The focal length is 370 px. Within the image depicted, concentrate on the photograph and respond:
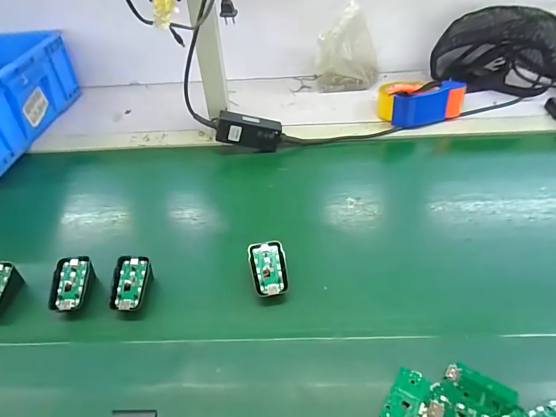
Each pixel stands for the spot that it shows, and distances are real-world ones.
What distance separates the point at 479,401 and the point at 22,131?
2.763ft

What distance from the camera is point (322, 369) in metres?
0.404

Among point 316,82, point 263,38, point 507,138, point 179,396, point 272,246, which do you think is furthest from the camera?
point 263,38

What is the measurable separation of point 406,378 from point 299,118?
545 millimetres

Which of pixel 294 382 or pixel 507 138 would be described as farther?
pixel 507 138

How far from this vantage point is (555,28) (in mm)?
752

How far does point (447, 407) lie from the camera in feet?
1.147

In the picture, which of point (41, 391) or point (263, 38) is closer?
point (41, 391)

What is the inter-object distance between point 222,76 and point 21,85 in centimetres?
41.4

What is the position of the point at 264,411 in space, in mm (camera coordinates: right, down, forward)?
(-15, 218, 396)

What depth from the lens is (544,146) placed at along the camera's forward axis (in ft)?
2.453

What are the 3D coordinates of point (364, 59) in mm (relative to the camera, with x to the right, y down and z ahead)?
(191, -328, 820)

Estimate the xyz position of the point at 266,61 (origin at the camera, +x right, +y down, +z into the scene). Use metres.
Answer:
(-0.034, -0.430, 1.077)

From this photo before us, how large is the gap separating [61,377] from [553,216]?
0.876 meters

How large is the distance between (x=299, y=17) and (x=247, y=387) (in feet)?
3.180

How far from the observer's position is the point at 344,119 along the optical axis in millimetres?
755

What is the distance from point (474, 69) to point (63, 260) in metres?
0.895

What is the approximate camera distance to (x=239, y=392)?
400 millimetres

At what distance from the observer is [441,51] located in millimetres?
821

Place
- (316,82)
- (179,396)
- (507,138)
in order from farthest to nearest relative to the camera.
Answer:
1. (316,82)
2. (507,138)
3. (179,396)

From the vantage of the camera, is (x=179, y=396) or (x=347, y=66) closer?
(x=179, y=396)

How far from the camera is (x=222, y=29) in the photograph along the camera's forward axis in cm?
101.7

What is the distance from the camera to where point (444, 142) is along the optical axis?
2.513ft
